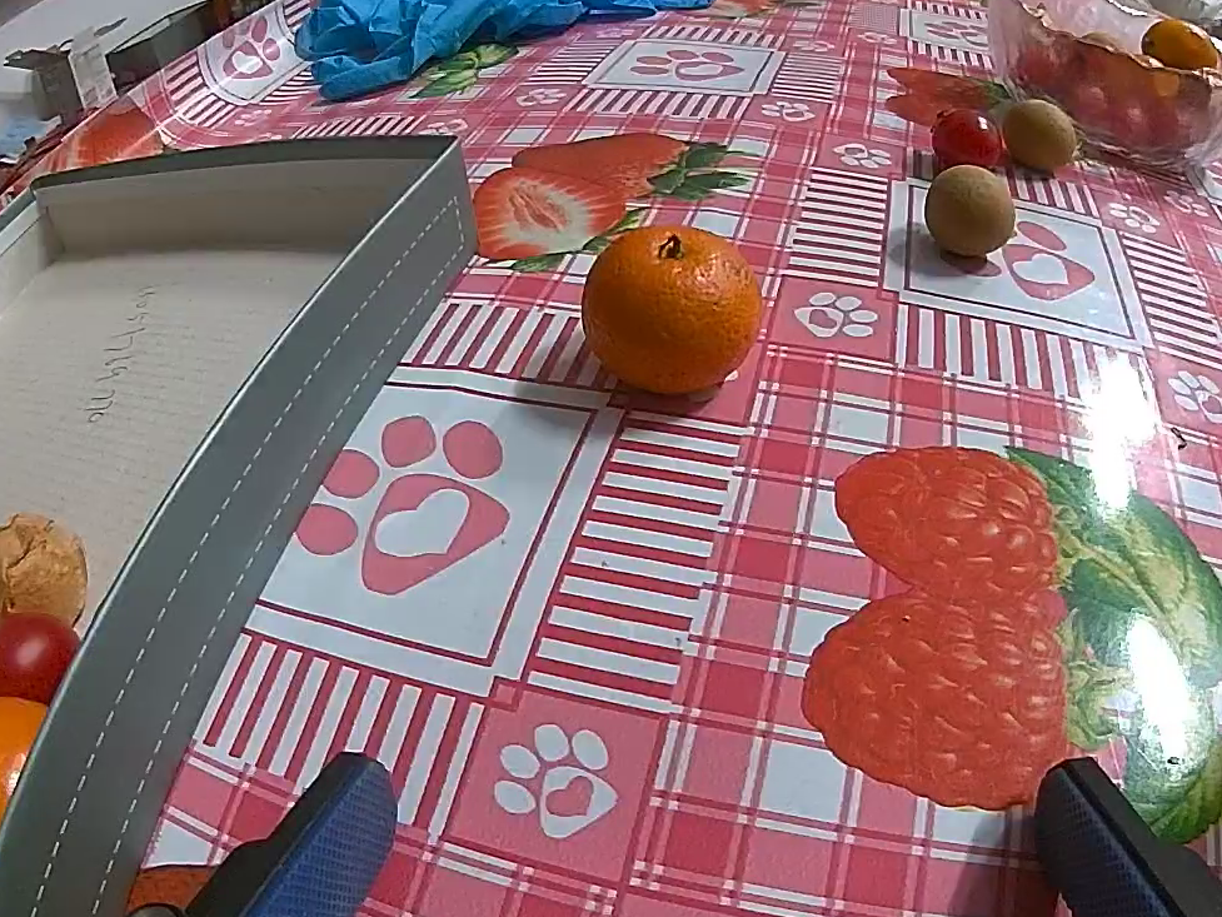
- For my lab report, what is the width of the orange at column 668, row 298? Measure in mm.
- About 36 millimeters across.
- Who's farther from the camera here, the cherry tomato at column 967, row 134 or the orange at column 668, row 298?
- It would be the cherry tomato.
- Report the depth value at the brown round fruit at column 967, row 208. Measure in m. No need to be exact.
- It's about 0.18 meters away.
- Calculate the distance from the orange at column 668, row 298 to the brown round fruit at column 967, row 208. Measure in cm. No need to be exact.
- My estimate is 10 centimeters.
